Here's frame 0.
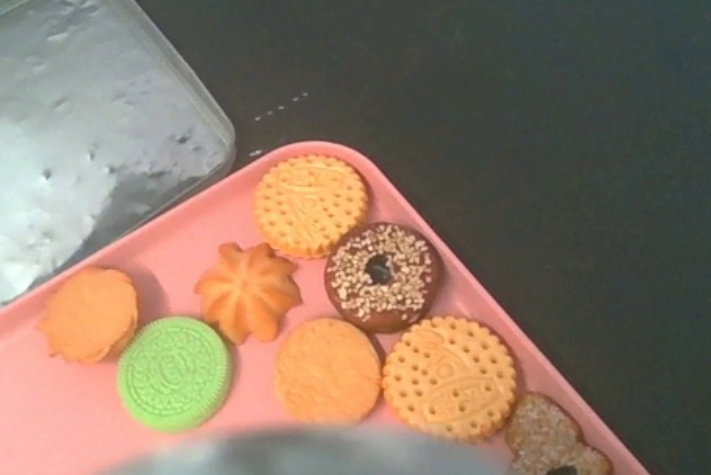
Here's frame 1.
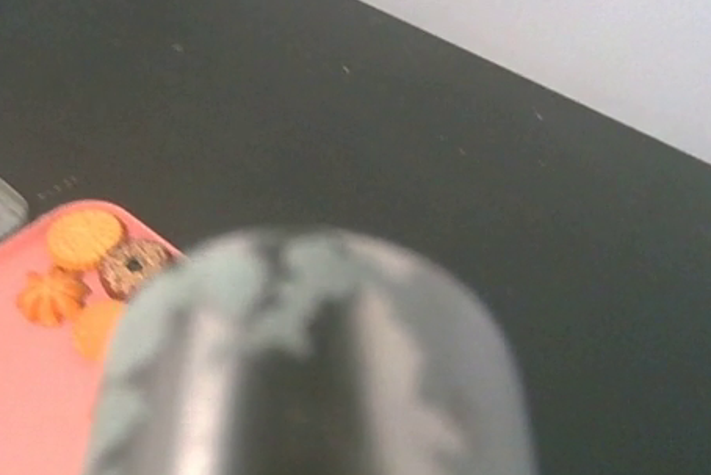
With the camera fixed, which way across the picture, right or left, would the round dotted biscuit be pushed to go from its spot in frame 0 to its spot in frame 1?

left

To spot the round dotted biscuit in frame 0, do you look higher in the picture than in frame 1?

no

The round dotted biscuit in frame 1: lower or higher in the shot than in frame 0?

higher

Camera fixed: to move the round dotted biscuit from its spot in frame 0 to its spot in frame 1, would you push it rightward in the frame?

no

